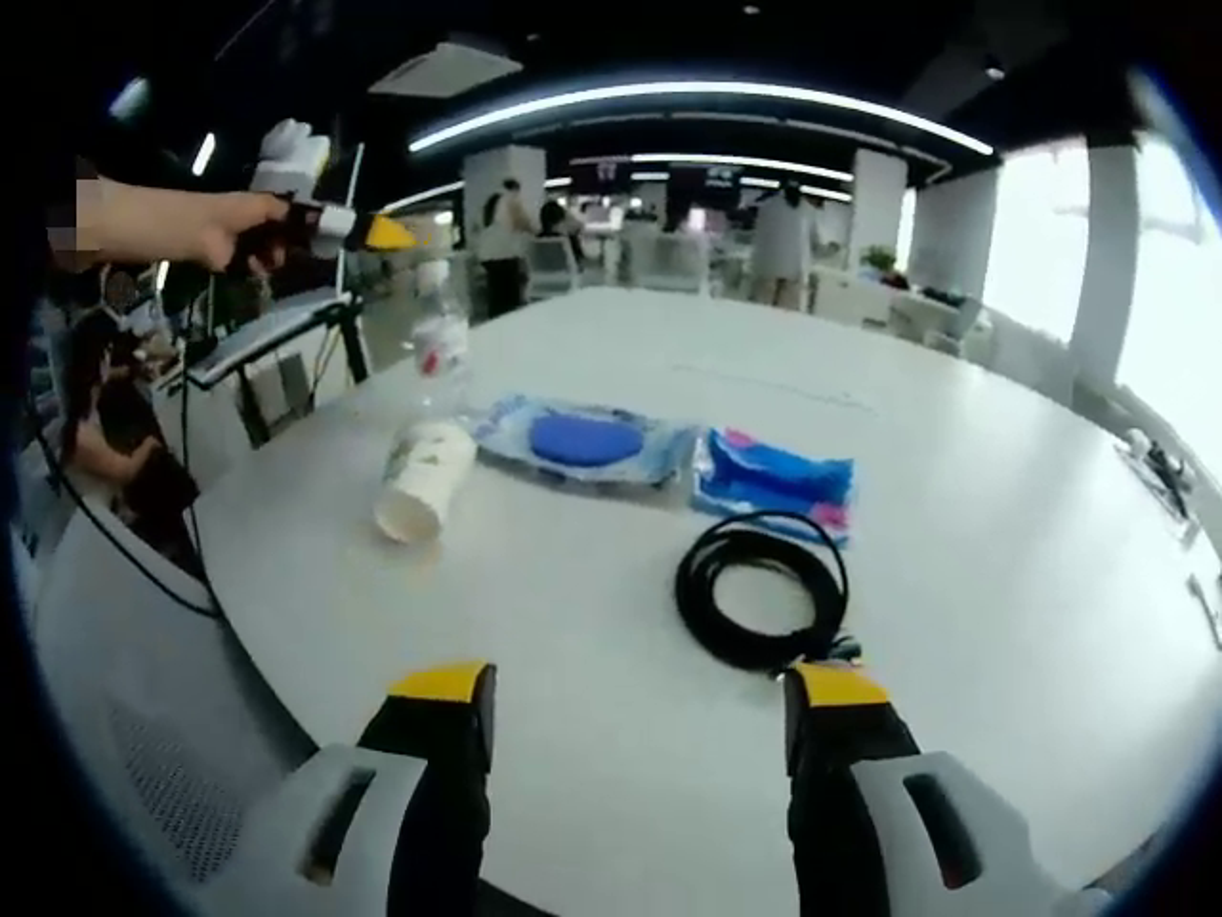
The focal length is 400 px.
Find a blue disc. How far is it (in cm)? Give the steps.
Pixel: (575, 440)
Edges: (529, 434), (640, 449)
Span in the image = sqrt((640 - 529)^2 + (449 - 434)^2) = 112 px
Physical span: about 10.4 cm
Distance from the camera = focal length * physical span / span in the image = 400 * 10.4 / 112 = 37.1 cm
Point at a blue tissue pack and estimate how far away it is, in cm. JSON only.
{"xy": [745, 476], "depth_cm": 31.2}
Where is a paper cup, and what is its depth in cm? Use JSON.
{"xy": [430, 459], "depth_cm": 25.9}
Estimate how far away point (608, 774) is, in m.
0.147
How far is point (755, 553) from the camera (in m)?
0.254
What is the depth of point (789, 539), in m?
0.273
